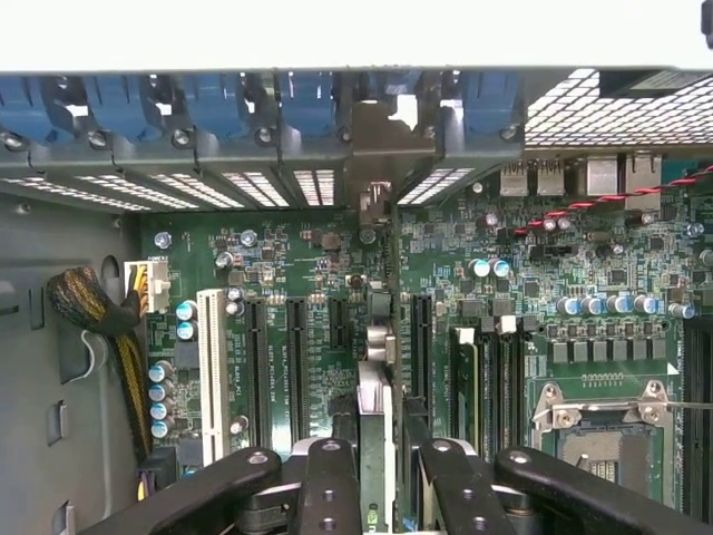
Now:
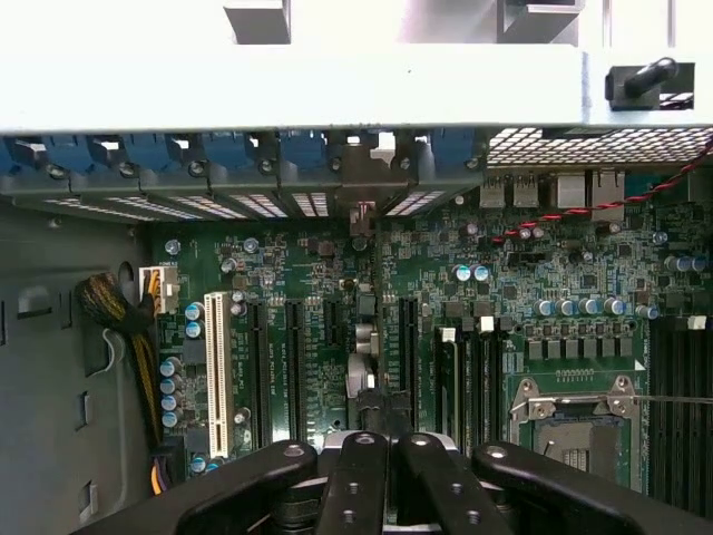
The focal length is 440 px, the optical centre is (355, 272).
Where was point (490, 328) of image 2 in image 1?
[512, 328]
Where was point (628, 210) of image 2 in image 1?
[661, 199]
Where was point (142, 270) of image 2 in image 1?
[127, 264]
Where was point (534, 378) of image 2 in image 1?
[558, 383]
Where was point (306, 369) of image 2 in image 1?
[310, 374]
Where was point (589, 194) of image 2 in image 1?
[622, 180]
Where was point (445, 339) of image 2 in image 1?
[462, 341]
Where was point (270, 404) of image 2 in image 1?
[269, 411]
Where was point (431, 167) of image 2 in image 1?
[460, 138]
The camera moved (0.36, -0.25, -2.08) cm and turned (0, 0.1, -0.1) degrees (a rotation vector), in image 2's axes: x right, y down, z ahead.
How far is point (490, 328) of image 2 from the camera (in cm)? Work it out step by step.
In image 1: (512, 328)
Lens distortion: small
Without the rotation = (512, 328) rotated by (0, -0.1, 0.1) degrees = (511, 328)
Disparity in x = 511 − 490 = 21 px
Pixels from centre = 511 − 355 = 156 px
Depth = (focal length × move right − pixels from centre × move ahead) ÷ disparity = (440 × 0.36 − 156 × (-2.08)) ÷ 21 = (158.4 − (-324.48)) ÷ 21 = 482.88 ÷ 21 = 23.0 cm
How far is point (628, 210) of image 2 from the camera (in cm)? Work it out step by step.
In image 1: (661, 199)
Lens distortion: small
Without the rotation = (661, 199) rotated by (0, -0.1, 0.1) degrees = (660, 200)
Disparity in x = 660 − 628 = 32 px
Pixels from centre = 660 − 355 = 305 px
Depth = (focal length × move right − pixels from centre × move ahead) ÷ disparity = (440 × 0.36 − 305 × (-2.08)) ÷ 32 = (158.4 − (-634.4)) ÷ 32 = 792.8 ÷ 32 = 24.8 cm
